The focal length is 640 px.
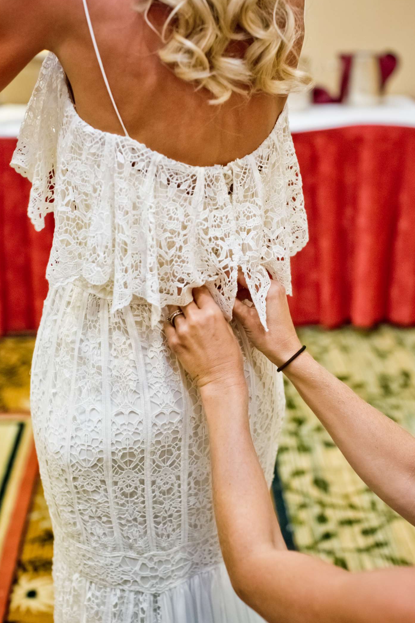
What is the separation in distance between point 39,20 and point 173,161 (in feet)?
0.78

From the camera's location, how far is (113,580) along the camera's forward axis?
3.59 feet

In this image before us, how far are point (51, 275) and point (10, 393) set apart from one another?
6.75 ft

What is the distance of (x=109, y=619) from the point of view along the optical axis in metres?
1.11

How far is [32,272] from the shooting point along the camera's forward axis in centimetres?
308

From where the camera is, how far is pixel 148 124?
33.6 inches

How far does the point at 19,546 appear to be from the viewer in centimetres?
208

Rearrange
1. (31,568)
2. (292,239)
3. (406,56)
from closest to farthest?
(292,239) < (31,568) < (406,56)

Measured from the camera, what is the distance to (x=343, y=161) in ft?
10.1

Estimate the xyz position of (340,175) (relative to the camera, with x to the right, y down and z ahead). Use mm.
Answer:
(642, -656, 3086)

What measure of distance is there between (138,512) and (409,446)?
18.2 inches

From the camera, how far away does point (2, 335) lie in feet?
10.7

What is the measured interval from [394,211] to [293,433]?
4.22ft

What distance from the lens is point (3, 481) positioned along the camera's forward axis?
236 cm

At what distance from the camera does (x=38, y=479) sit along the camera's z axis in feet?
7.86

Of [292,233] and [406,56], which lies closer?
[292,233]

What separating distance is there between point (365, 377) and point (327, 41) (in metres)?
2.18

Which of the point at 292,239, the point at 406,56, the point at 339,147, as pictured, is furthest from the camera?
the point at 406,56

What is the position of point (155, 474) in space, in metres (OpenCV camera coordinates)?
(-0.08, 0.26, 1.03)

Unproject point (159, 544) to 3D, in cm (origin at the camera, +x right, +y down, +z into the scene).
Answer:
(-8, 40, 108)

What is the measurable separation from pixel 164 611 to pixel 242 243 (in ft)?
2.14

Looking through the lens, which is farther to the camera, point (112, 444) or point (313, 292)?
point (313, 292)

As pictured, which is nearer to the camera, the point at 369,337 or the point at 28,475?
the point at 28,475
